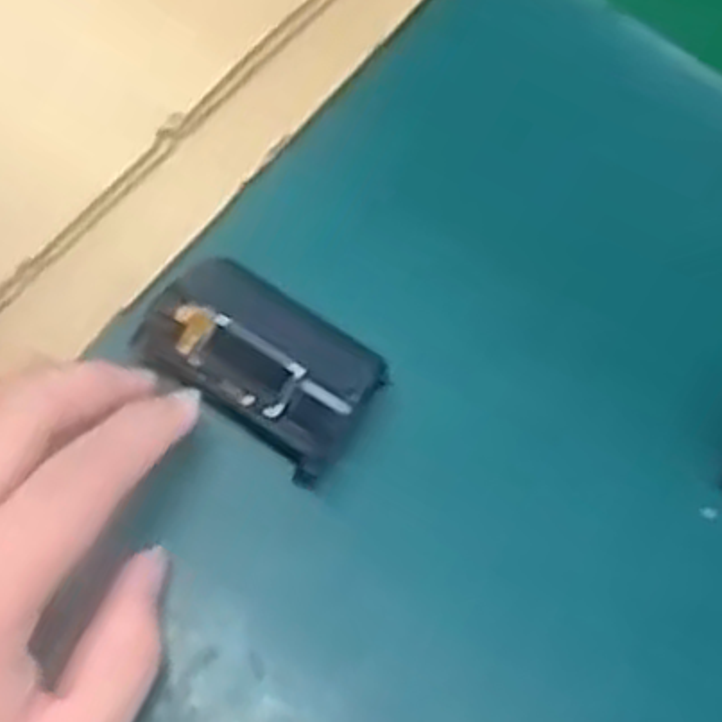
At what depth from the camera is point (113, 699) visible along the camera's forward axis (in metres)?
0.35

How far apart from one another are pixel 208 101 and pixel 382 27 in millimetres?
69

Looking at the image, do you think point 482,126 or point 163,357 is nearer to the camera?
point 163,357

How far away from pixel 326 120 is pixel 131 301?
9.6 centimetres

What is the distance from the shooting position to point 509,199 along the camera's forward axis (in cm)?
45.2

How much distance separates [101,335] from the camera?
409 mm

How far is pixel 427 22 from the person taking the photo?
1.516 ft

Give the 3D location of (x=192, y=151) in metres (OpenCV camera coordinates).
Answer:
(-0.057, -0.071, 0.430)

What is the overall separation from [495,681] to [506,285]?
127 mm

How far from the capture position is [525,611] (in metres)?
0.41

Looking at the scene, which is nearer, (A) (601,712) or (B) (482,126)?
(A) (601,712)

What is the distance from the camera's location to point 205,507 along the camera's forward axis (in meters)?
0.40

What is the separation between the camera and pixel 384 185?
1.468ft

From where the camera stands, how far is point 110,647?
35.1 cm

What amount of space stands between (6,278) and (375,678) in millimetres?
168

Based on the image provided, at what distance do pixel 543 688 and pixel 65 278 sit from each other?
193 mm

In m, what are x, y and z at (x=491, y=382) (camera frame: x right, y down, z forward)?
(0.041, 0.006, 0.428)

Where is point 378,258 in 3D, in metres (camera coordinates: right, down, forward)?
(0.005, -0.035, 0.440)

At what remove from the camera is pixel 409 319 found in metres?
0.43

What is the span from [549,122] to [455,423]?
116mm
